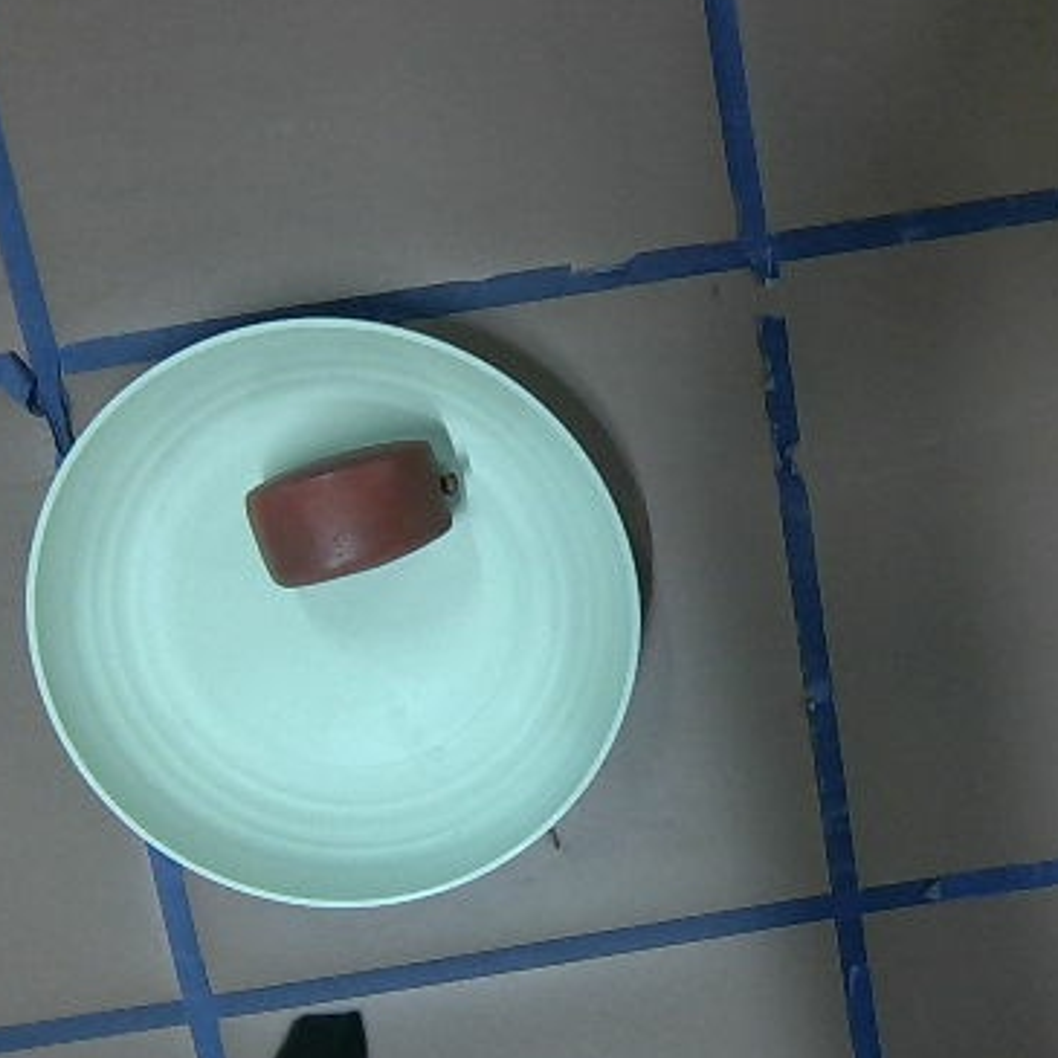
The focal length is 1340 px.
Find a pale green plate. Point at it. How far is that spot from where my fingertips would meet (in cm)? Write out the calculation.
Where the fingertips would meet: at (769, 1042), depth: about 16.0 cm
Pale green plate: at (363, 737), depth: about 47.5 cm
Ahead = object depth - fingertip depth = 47.5 - 16.0 = 31.5 cm
Right of the fingertips: about -12.1 cm
Down from the fingertips: about 0.7 cm
Total distance = sqrt(ahead^2 + right^2 + down^2) = sqrt(31.5^2 + (-12.1)^2 + 0.7^2) = 33.8 cm
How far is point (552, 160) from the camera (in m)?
0.443
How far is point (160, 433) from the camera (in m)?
0.443
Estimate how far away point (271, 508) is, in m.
0.421
